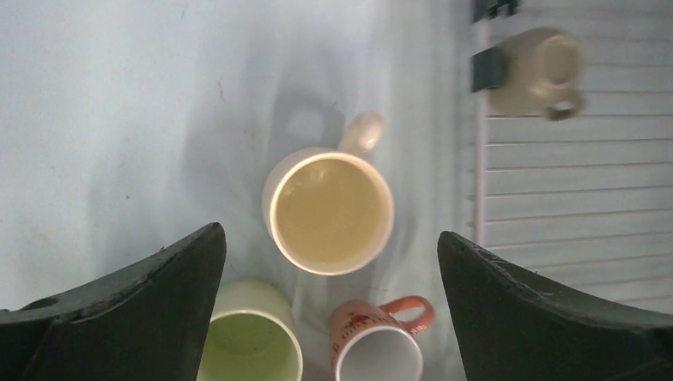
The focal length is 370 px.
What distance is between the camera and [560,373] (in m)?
0.068

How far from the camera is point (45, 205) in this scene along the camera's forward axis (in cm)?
30.3

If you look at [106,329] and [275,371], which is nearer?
[106,329]

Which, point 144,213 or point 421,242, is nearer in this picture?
point 144,213

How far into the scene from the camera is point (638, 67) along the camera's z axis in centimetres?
40.6

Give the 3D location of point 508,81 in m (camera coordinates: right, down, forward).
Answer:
(0.135, -0.086, 0.289)

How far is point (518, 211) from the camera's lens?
1.280 ft

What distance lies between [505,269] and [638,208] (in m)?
0.438

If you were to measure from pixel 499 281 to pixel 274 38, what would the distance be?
0.986ft

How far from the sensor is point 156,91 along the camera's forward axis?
31.4cm

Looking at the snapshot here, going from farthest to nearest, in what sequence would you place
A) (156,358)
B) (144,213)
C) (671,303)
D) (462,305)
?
(671,303), (144,213), (462,305), (156,358)

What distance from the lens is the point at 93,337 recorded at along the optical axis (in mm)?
68

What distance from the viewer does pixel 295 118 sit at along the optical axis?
338 mm

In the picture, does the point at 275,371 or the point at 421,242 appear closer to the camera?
the point at 275,371

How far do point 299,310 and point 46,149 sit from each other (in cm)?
25.7

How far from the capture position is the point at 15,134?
0.296m

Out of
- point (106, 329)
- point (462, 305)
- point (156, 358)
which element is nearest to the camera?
point (106, 329)

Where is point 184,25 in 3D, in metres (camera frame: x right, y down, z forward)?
(-0.129, -0.141, 0.314)

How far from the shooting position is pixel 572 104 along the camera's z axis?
294 millimetres

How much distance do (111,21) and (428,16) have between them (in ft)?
0.923

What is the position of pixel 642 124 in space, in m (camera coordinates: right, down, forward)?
(0.343, -0.074, 0.412)

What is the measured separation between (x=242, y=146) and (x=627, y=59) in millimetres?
421

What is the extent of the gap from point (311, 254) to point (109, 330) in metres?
0.216
